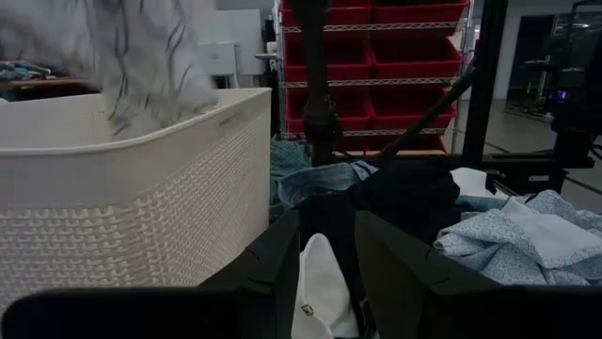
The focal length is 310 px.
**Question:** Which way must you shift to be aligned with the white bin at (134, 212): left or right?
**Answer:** Left, no doubt.

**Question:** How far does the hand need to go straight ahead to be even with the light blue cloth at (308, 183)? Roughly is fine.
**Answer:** 14 in along the approach axis.

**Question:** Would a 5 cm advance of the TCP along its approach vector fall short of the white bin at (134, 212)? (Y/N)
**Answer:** N

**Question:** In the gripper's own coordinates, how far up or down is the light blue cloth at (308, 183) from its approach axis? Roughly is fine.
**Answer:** It's 5 in down in the gripper's frame.

